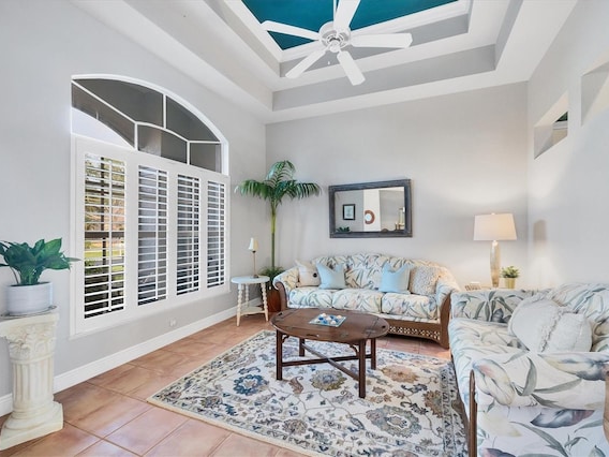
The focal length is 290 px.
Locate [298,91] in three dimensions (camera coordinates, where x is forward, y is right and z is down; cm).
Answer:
(447, -8, -212)

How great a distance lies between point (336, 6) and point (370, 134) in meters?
1.77

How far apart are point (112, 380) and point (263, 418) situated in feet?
4.95

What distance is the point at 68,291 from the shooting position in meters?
2.51

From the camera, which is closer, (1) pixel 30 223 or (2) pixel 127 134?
(1) pixel 30 223

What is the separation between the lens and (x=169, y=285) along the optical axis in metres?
3.43

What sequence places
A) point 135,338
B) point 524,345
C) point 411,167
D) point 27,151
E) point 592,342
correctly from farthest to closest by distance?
point 411,167, point 135,338, point 27,151, point 524,345, point 592,342

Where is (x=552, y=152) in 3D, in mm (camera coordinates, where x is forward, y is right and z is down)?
(2782, 2511, -763)

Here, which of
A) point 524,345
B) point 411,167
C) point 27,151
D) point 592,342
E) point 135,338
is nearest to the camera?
point 592,342

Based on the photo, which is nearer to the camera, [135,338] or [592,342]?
[592,342]

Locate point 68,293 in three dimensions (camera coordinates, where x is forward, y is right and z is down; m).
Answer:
(2.51, -1.96, 0.54)

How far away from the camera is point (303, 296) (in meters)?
3.81

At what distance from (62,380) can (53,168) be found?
172cm

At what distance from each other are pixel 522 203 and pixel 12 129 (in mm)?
5122

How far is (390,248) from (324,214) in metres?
1.20

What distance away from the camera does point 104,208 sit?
2771 mm

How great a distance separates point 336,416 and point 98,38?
3.75 m

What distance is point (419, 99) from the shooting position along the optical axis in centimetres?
410

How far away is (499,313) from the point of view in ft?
7.70

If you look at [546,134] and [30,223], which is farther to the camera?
[546,134]

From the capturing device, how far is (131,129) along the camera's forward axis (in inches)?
123

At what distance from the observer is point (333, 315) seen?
2.67 meters

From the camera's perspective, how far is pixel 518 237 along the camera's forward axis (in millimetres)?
3554
